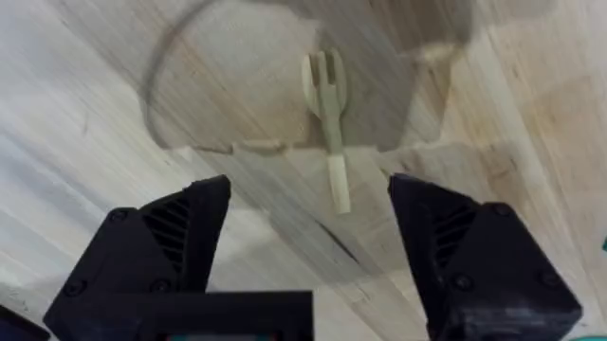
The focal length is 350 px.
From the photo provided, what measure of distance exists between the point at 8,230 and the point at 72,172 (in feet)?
0.267

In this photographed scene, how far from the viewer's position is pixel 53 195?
0.238 metres

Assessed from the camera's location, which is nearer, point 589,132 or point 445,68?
point 445,68

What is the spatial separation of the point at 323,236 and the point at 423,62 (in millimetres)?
140

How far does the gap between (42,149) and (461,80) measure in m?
0.261

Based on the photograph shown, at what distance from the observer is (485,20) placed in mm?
183

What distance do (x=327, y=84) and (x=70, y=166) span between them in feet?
0.574

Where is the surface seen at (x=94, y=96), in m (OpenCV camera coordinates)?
(-0.124, -0.041, 0.202)

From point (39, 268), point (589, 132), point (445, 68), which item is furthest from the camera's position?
point (39, 268)

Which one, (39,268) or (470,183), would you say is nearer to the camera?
(470,183)

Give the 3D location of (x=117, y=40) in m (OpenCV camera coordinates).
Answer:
(-0.102, -0.068, 0.186)

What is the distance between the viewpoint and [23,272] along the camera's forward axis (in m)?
0.276

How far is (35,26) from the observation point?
0.183 meters

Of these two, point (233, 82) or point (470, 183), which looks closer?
point (233, 82)

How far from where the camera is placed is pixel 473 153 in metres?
0.225

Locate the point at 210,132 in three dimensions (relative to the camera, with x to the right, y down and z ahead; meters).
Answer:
(-0.060, -0.021, 0.215)

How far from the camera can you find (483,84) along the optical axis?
0.201 m

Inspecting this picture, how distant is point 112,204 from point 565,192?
0.317 m

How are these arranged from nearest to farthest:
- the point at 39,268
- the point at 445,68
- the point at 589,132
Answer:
the point at 445,68
the point at 589,132
the point at 39,268

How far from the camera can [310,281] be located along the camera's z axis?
0.287 m

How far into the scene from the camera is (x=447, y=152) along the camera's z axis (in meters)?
0.224

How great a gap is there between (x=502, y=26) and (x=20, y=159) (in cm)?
30.0

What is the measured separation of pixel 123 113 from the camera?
20.8 centimetres
